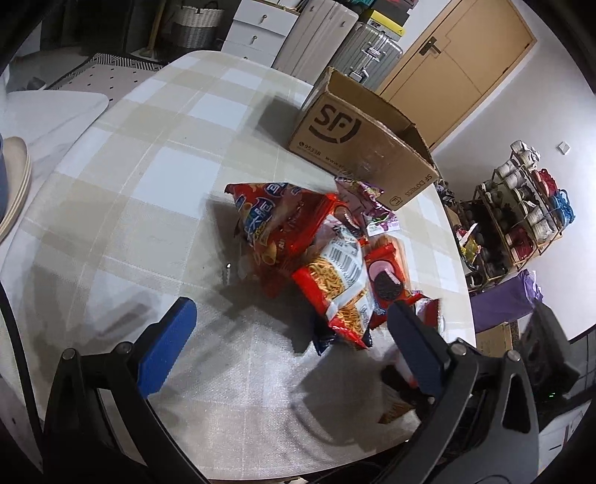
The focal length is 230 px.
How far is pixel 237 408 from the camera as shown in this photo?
15.3 centimetres

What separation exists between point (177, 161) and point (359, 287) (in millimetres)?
247

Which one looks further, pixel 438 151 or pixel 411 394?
pixel 438 151

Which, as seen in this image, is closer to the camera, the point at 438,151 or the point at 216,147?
the point at 216,147

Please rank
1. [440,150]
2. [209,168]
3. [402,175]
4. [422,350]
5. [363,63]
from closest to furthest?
1. [422,350]
2. [209,168]
3. [402,175]
4. [363,63]
5. [440,150]

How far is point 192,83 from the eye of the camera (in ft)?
1.118

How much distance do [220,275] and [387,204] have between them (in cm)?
31.7

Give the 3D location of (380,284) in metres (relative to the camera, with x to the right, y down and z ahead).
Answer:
(0.100, 0.058, 0.243)

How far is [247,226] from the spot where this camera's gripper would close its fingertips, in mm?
92

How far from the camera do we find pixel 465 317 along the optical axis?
0.382 metres

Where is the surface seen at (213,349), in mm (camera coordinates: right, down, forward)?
(-68, 101, 173)

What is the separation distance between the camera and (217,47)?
1.277 meters

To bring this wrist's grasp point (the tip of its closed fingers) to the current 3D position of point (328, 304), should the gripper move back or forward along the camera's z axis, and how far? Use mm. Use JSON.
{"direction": "forward", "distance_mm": 31}

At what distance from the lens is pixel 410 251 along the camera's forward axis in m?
0.383

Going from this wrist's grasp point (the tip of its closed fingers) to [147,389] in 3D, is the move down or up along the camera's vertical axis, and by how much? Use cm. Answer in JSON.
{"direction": "down", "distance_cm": 2.0}

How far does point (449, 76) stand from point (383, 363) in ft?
9.049

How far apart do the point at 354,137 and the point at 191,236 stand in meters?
0.253

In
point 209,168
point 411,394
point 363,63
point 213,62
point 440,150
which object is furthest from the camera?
point 440,150

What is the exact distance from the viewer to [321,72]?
136.2cm

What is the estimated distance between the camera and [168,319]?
81mm

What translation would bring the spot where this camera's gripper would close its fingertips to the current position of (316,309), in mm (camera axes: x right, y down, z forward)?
(18, 20, 28)

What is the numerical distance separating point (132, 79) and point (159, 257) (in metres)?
1.654

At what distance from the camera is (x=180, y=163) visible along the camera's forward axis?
0.248 m

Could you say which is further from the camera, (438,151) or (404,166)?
(438,151)

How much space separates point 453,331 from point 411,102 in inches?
99.11

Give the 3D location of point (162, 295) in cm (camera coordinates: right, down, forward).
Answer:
(-11.4, 5.5, 17.5)

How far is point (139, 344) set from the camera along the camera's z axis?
0.062 metres
